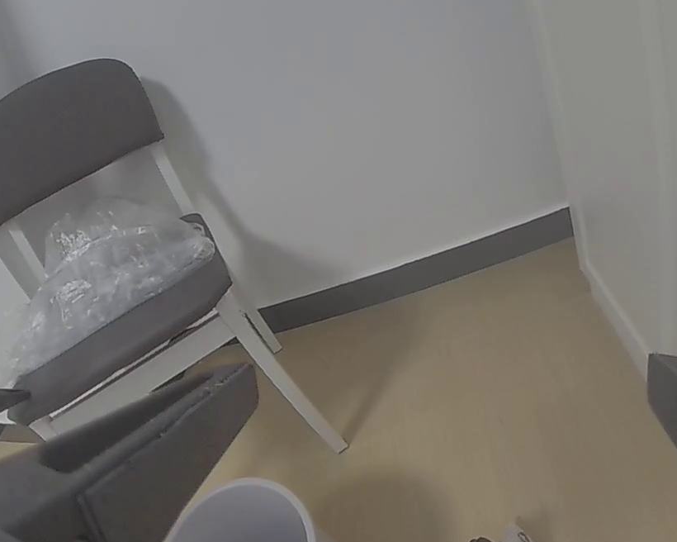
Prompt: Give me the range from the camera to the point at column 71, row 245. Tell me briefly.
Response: Roughly 64.6 cm from the viewpoint.

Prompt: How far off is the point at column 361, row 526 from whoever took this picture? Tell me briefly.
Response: 71.4 cm, roughly.

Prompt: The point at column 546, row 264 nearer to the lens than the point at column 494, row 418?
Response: no

